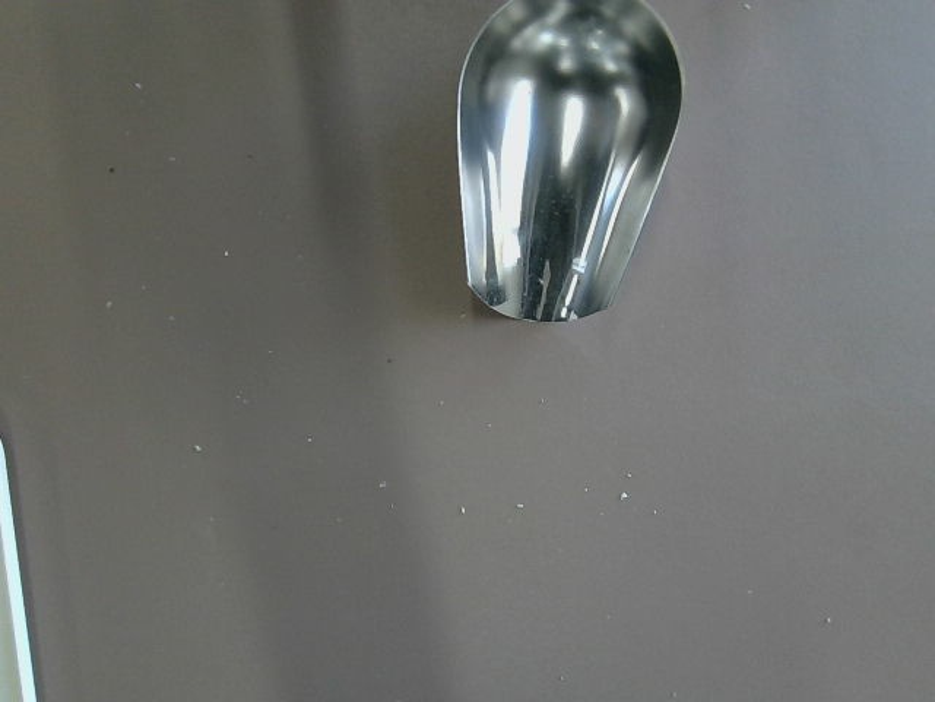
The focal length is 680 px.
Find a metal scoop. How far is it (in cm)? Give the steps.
Position in the image: (570, 108)
Edges: (460, 160), (665, 160)
Size in pixels = 665 - 460 = 205 px
Real size ≈ 8.9 cm
Depth = focal length · real size / size in pixels = 680 · 8.9 / 205 = 29.5 cm
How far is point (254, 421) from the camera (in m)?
0.339
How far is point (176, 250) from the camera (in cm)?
33.6
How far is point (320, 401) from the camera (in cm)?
33.7
